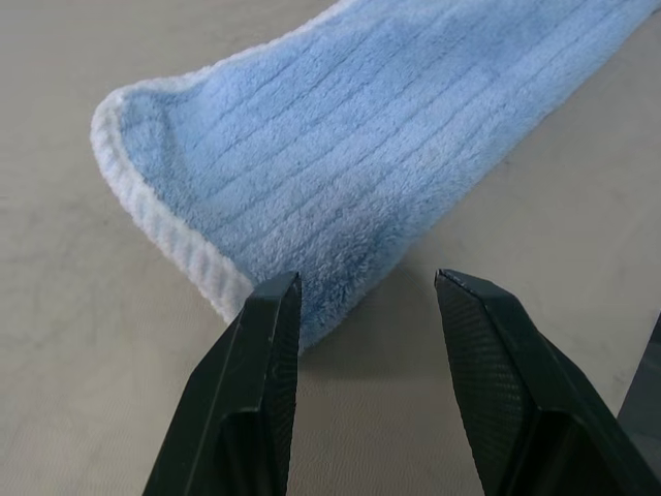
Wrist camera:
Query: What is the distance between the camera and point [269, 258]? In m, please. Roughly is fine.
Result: roughly 0.11 metres
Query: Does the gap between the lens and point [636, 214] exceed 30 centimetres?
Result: no
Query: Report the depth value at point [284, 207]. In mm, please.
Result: roughly 119 millimetres
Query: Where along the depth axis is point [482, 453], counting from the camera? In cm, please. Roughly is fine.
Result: roughly 7 centimetres
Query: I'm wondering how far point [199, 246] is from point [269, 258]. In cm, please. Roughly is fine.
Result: roughly 2 centimetres
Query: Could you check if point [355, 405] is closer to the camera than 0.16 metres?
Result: yes
